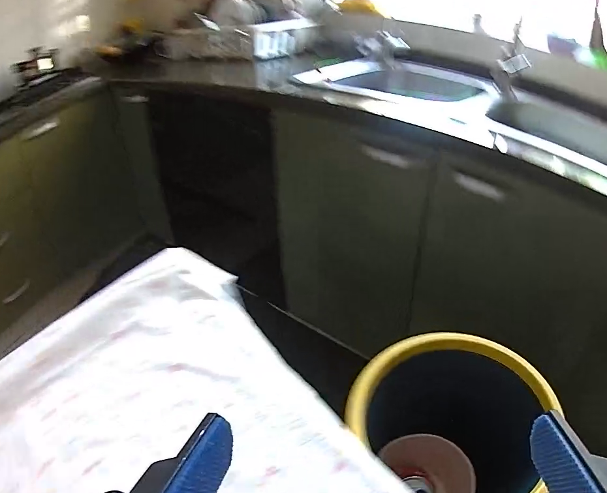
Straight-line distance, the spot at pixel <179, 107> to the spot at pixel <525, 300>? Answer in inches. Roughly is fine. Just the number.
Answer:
41
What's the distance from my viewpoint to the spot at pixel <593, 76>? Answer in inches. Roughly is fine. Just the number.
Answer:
32
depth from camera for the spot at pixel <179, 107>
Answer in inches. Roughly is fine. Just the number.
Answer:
43
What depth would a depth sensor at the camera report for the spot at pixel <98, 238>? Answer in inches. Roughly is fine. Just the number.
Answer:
61
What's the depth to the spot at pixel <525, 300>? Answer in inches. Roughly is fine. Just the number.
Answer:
27
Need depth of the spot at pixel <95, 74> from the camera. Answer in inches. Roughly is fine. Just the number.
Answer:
56
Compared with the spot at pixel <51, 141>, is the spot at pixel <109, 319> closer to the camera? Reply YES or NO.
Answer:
YES
